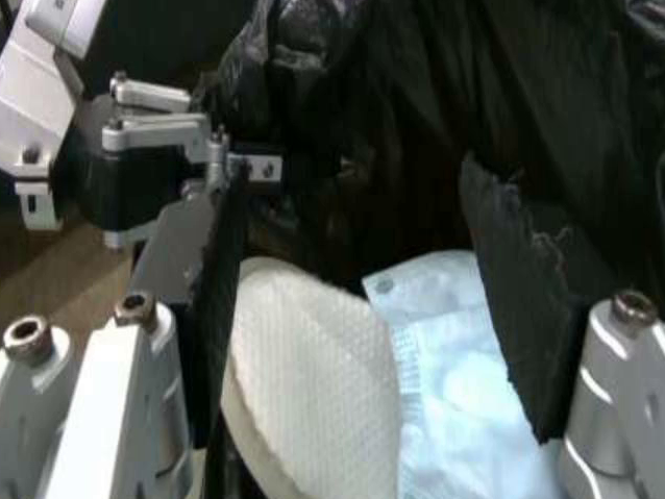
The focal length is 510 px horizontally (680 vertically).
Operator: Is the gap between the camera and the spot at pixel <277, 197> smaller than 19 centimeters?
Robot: no
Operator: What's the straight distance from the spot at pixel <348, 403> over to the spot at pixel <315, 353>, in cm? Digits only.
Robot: 2
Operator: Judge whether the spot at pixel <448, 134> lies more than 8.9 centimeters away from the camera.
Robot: yes
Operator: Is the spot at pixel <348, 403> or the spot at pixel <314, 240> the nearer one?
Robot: spot at pixel <348, 403>
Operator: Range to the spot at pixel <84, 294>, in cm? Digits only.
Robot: 80
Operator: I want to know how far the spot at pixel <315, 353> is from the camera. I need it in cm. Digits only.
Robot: 22
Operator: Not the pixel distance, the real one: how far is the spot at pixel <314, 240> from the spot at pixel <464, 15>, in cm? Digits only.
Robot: 11
